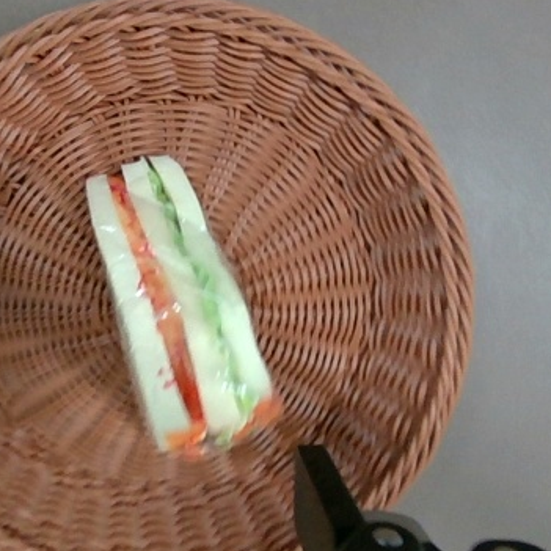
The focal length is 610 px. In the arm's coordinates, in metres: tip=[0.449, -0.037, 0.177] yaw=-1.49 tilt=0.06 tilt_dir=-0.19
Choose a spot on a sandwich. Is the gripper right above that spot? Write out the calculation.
Sandwich: at (173, 310)
Spot straight below the gripper: (163, 380)
Error right in the image ≈ 0.004 m
Error up in the image ≈ 0.022 m
Image right, in the arm's axes = (cos(yaw), sin(yaw)) = (cos(-1.49), sin(-1.49)) = (0.081, -0.997)
Image up, in the arm's axes = (-sin(yaw), cos(yaw)) = (0.997, 0.081)
Move = error right × image right + error up × image up = 0.004 × (0.081, -0.997) + 0.022 × (0.997, 0.081) = (0.022, -0.002) m
New position = tip + move = (0.449, -0.037) + (0.022, -0.002) = (0.471, -0.039) m
Length of the move = √(0.022² + (-0.002)²) = 0.022 m
Lined up (within 0.02 m)? 0.022 ≥ 0.02, so no
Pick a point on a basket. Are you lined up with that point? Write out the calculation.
Basket: at (8, 181)
Spot straight below the gripper: (163, 380)
Error right in the image ≈ -0.083 m
Error up in the image ≈ 0.073 m
Image right, in the arm's axes = (cos(yaw), sin(yaw)) = (cos(-1.49), sin(-1.49)) = (0.081, -0.997)
Image up, in the arm's axes = (-sin(yaw), cos(yaw)) = (0.997, 0.081)
Move = error right × image right + error up × image up = -0.083 × (0.081, -0.997) + 0.073 × (0.997, 0.081) = (0.066, 0.089) m
New position = tip + move = (0.449, -0.037) + (0.066, 0.089) = (0.515, 0.052) m
Length of the move = √(0.066² + 0.089²) = 0.111 m
Lined up (within 0.02 m)? 0.111 ≥ 0.02, so no
